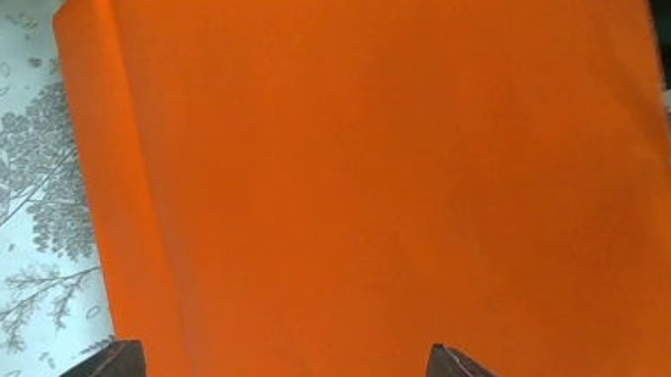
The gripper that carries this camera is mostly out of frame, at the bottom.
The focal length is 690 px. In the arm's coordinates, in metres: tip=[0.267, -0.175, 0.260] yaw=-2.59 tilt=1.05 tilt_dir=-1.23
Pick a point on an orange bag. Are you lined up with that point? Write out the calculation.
Orange bag: pixel (365, 92)
Going straight down, the gripper lands at: (155, 364)
Error right in the picture: about 0.038 m
Error up in the picture: about 0.080 m
Picture right, in the arm's axes = (cos(yaw), sin(yaw)) = (cos(-2.59), sin(-2.59)) = (-0.852, -0.524)
Picture up, in the arm's axes = (-sin(yaw), cos(yaw)) = (0.524, -0.852)
Move = error right * picture right + error up * picture up = 0.038 * (-0.852, -0.524) + 0.080 * (0.524, -0.852) = (0.010, -0.088) m
Target = tip + move = (0.267, -0.175) + (0.010, -0.088) = (0.277, -0.263) m
Distance to move = sqrt(0.010^2 + (-0.088)^2) = 0.089 m
Lined up (within 0.02 m)? 0.089 >= 0.02, so no
